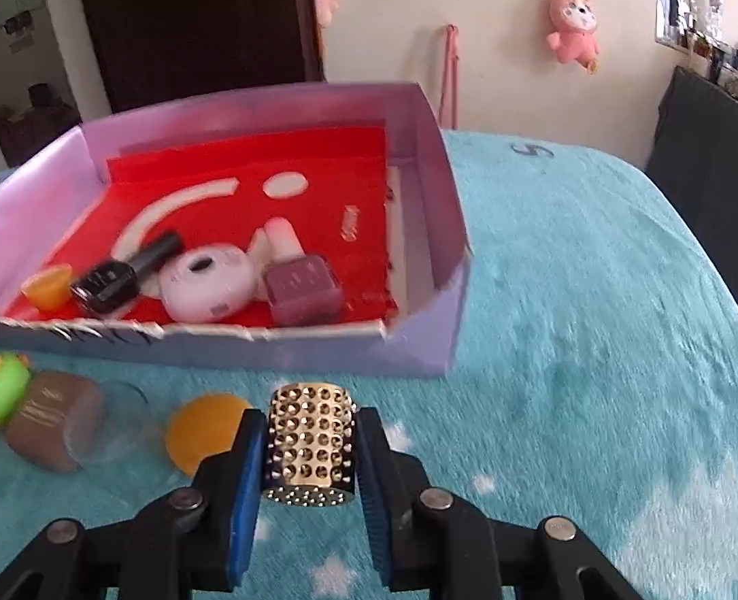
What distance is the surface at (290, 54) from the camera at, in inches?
32.1 inches
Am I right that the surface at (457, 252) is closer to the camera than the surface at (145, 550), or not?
no
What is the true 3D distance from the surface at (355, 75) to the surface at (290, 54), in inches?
13.7 inches
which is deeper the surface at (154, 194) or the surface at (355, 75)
the surface at (355, 75)
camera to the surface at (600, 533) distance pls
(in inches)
4.7 inches
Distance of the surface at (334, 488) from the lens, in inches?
3.8 inches
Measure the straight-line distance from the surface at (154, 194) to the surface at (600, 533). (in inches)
14.4 inches
